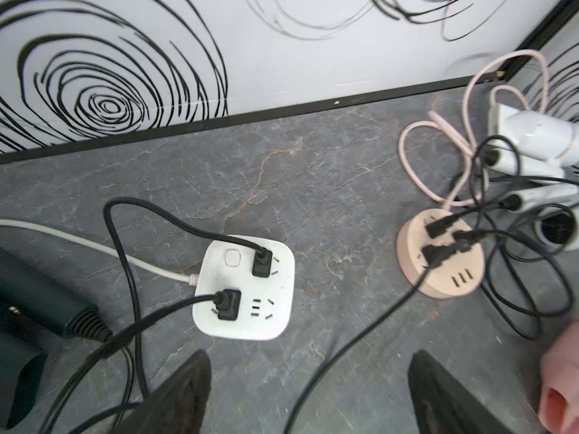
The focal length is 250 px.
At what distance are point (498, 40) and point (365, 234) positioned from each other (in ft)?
1.556

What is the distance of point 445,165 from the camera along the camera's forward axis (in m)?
0.393

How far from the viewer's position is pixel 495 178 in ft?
1.275

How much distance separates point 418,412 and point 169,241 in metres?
0.289

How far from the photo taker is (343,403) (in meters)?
0.258

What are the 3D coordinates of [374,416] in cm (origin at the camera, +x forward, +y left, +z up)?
(25.6, -9.1, -19.9)

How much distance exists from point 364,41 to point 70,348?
501 mm

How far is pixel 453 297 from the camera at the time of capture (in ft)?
1.025

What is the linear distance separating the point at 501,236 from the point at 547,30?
421 millimetres

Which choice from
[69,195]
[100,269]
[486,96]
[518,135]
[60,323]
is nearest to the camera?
[60,323]

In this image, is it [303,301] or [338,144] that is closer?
[303,301]

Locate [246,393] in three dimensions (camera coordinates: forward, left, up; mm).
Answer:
(254, 42, -167)

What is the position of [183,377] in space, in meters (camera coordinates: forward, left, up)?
(0.080, 0.032, -0.046)

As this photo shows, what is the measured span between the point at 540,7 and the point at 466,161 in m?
0.316

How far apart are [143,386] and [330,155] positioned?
33.5 centimetres

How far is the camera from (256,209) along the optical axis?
328 mm

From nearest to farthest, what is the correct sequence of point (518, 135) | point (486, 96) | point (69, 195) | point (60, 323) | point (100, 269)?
point (60, 323) < point (100, 269) < point (69, 195) < point (518, 135) < point (486, 96)

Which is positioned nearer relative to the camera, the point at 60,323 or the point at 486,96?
the point at 60,323

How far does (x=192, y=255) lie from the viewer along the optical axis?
300 millimetres

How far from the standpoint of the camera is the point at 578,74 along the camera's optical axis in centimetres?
42.8

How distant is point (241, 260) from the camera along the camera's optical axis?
0.272 meters

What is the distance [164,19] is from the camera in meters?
0.281

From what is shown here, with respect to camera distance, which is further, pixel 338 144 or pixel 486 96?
pixel 486 96
